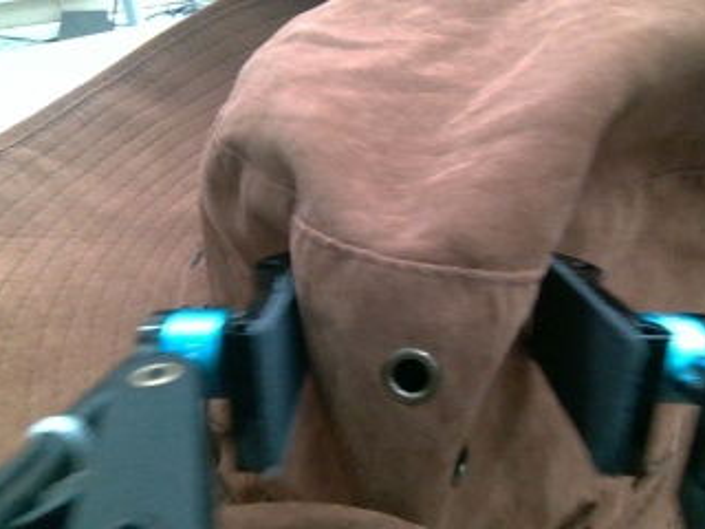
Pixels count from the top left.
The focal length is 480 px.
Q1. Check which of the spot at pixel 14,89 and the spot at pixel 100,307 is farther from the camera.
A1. the spot at pixel 14,89

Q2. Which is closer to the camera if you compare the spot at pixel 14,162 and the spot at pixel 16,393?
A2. the spot at pixel 16,393

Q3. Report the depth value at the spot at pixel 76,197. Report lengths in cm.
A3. 19.8 cm

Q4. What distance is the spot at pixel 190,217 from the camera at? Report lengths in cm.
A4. 21.0 cm

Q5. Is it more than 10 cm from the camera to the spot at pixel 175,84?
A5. yep

